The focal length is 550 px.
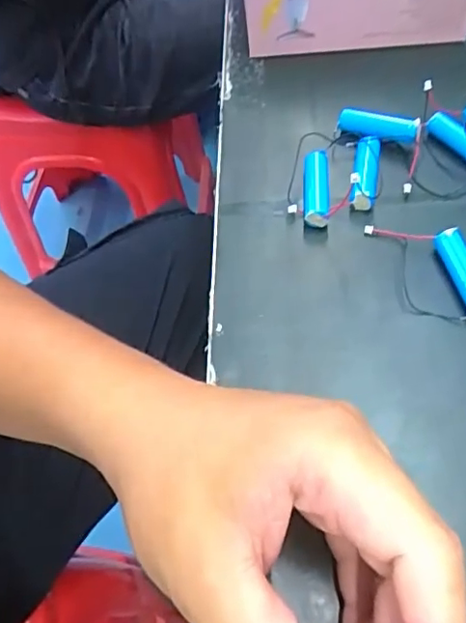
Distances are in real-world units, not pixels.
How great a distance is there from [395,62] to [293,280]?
0.212m

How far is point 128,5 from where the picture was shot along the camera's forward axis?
2.558 feet

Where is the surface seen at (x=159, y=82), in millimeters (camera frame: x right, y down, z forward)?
(-107, -334, 791)

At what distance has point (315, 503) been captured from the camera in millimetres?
168

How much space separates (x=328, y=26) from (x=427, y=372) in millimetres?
260

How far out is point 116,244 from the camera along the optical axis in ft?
1.749

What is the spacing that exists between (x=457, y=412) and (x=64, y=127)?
79.0 cm

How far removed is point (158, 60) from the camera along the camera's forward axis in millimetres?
784

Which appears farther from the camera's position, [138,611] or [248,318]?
[138,611]

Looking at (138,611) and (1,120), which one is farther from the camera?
(1,120)

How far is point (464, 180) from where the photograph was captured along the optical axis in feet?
1.074

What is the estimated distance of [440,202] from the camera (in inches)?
12.68

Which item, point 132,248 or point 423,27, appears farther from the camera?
point 132,248

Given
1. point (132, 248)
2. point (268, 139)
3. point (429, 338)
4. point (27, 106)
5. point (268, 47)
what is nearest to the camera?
point (429, 338)

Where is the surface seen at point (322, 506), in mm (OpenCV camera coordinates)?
(27, 57, 166)

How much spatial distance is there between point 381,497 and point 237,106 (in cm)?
29.7

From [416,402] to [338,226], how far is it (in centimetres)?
11.3

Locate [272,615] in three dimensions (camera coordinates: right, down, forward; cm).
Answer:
(1.2, 8.8, 16.6)

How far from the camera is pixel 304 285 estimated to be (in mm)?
300

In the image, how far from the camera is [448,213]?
1.046ft

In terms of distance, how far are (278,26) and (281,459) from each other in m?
0.323

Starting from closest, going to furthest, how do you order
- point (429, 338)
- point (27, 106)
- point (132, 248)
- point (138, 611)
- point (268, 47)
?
1. point (429, 338)
2. point (268, 47)
3. point (132, 248)
4. point (138, 611)
5. point (27, 106)

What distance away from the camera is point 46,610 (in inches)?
20.46
